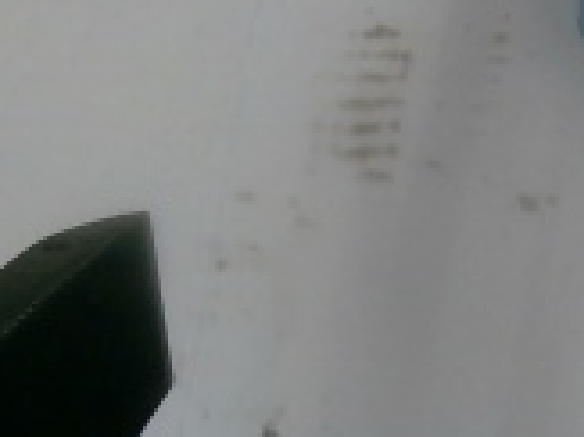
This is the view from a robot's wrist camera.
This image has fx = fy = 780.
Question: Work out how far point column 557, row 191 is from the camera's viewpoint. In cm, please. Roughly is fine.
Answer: 31

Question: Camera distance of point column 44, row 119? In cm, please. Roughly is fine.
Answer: 40

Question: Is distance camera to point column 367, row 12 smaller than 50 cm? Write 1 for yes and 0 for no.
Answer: 1

